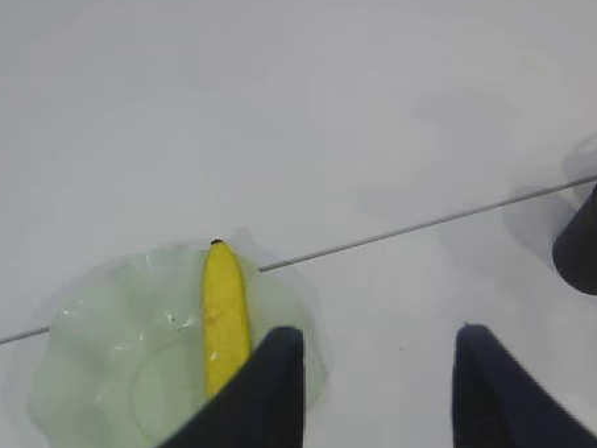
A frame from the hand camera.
lateral correction for the banana: left
fingers to the banana forward along the gripper's axis: 371 mm
